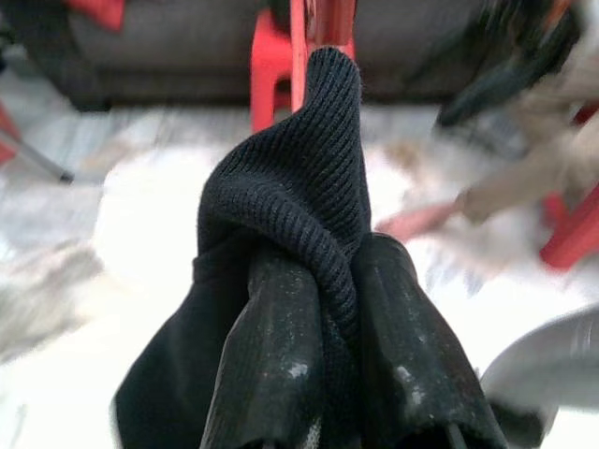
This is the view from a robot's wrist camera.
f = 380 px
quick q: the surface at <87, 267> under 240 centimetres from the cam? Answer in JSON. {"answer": true}
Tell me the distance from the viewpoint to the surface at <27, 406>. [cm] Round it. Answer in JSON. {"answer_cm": 79}
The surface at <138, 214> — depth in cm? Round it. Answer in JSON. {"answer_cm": 109}
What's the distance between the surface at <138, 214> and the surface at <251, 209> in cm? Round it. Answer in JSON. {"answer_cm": 111}
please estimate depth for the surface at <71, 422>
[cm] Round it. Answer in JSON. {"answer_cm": 77}
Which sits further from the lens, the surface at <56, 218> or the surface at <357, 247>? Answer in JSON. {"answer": "surface at <56, 218>"}
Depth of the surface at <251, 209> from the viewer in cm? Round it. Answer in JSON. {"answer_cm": 7}
